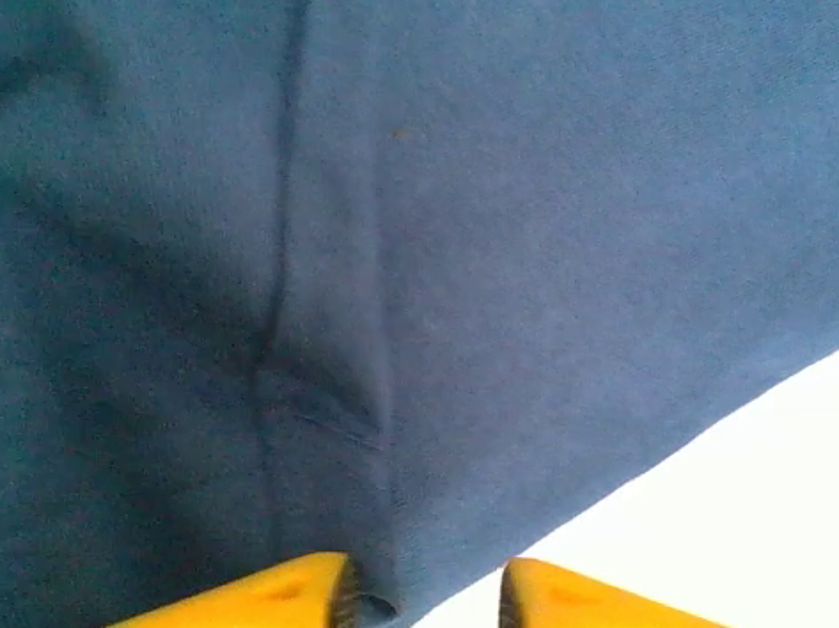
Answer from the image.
The blue cloth near column 300, row 227 is located 55 mm from the end effector's fingertips.
